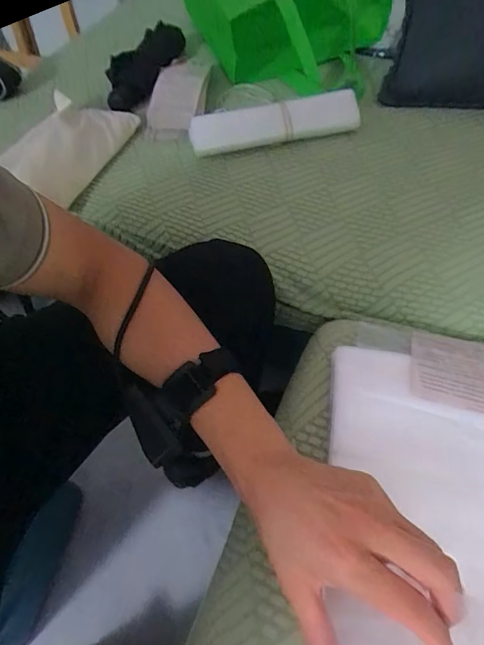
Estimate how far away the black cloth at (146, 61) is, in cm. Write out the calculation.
Edge pixels: (172, 24), (109, 108)
True size: about 19.0 cm
Size in pixels = sqrt((172 - 109)^2 + (108 - 24)^2) = 105 px
Focal length: about 410 px
Depth = focal length * true size / size in pixels = 410 * 19.0 / 105 = 74.2 cm
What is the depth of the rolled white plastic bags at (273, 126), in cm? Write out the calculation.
Edge pixels: (189, 139), (359, 107)
True size: about 26.2 cm
Size in pixels = sqrt((359 - 189)^2 + (139 - 107)^2) = 173 px
Depth = focal length * true size / size in pixels = 410 * 26.2 / 173 = 62.1 cm
